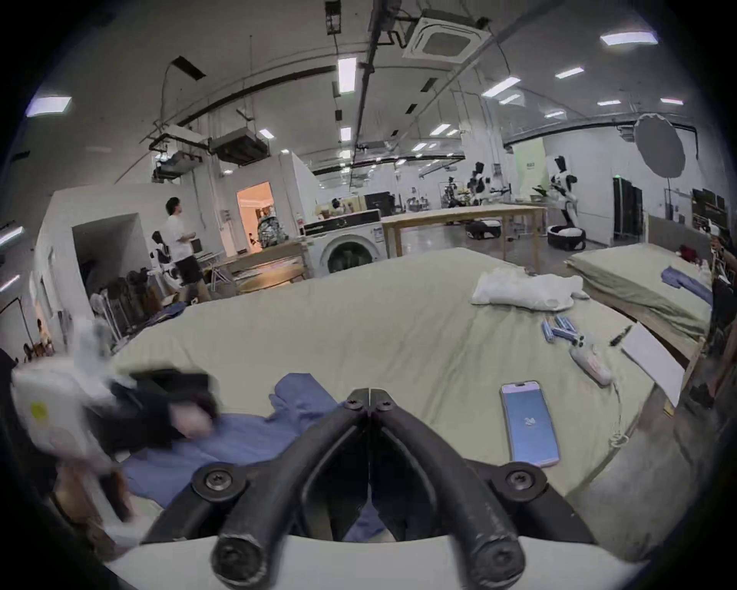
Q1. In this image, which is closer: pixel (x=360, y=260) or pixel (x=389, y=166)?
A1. Pixel (x=360, y=260)

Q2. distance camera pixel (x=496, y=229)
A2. 3.75 m

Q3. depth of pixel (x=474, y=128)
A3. 4.71 m

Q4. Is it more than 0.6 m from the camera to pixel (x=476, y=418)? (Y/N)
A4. N

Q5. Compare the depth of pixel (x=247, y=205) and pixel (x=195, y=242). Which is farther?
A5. Pixel (x=247, y=205)

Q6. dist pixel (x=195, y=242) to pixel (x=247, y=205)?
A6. 2.22 m

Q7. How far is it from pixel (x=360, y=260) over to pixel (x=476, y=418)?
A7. 1.53 m

